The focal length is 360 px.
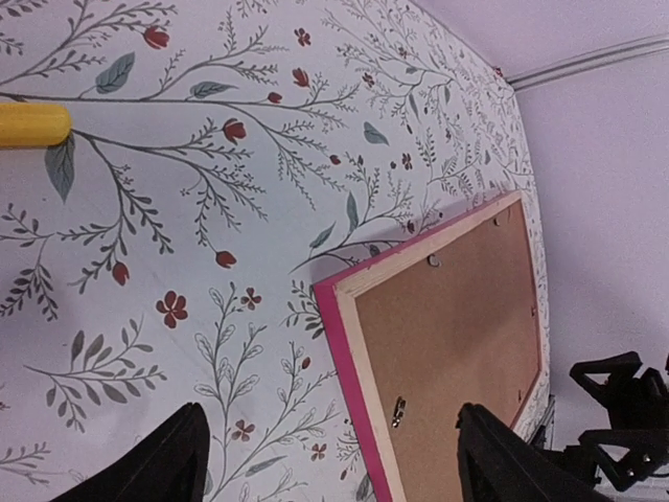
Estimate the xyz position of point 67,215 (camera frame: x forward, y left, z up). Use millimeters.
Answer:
(129, 118, 13)

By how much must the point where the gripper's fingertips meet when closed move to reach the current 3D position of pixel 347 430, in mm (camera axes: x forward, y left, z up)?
(136, -11, -78)

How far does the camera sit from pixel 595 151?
58.3 cm

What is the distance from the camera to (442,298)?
1.004ft

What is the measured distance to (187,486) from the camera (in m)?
0.077

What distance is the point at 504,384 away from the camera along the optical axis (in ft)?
1.333

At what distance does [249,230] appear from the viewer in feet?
0.642

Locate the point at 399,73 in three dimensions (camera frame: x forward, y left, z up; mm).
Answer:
(326, -69, 173)

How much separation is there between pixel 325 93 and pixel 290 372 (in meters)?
0.196

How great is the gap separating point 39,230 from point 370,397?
0.700ft

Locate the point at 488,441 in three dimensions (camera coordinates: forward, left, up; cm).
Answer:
(7.2, -3.8, -4.7)

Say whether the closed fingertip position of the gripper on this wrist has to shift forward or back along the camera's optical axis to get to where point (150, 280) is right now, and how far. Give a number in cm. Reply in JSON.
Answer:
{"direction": "forward", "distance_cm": 6.1}

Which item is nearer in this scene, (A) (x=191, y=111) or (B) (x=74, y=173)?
(B) (x=74, y=173)

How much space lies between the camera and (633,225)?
536mm

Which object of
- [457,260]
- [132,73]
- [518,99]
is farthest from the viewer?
[518,99]

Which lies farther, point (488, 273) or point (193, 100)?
point (488, 273)

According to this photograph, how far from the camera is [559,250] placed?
65.4cm

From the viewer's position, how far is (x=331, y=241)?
0.782ft

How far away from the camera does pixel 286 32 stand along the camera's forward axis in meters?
0.229

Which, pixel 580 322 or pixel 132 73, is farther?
pixel 580 322

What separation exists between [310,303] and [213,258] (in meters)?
0.070

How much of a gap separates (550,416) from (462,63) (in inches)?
29.56

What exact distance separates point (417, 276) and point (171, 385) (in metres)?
0.200

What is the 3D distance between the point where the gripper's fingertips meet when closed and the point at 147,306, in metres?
0.107

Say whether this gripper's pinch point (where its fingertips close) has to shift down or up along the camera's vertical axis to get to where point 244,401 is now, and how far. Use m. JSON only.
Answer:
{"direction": "down", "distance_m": 0.034}

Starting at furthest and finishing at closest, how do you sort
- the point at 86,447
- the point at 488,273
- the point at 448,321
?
the point at 488,273 → the point at 448,321 → the point at 86,447

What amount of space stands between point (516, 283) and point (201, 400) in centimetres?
44.4
